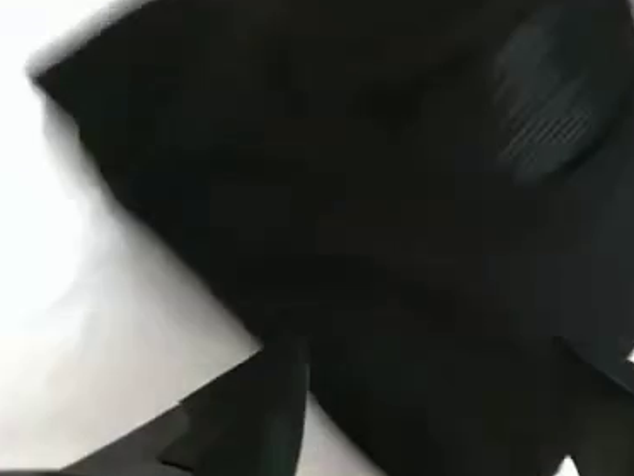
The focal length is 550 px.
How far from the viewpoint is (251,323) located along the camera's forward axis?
0.20 m

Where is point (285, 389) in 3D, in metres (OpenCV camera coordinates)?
(-0.005, 0.024, 0.087)

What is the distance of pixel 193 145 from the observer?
7.46 inches

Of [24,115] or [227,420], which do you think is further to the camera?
[24,115]

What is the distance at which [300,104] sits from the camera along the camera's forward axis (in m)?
0.20

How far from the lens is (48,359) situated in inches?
7.27

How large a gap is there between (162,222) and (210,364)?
0.05 metres

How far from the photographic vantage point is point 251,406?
0.07 metres

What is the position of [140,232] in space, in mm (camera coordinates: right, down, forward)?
(-59, -1, 193)

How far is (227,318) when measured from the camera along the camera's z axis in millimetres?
202

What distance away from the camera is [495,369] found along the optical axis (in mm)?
232

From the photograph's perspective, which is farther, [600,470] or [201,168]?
[201,168]

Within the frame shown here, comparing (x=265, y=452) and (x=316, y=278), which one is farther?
(x=316, y=278)

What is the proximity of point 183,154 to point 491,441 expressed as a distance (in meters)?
0.17

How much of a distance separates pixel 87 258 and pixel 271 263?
60mm

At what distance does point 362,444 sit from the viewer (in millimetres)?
217

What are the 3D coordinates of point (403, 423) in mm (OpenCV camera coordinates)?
(35, 74, 215)

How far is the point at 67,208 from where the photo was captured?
190mm

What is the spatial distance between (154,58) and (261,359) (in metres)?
0.13

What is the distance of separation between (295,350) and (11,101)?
141 millimetres
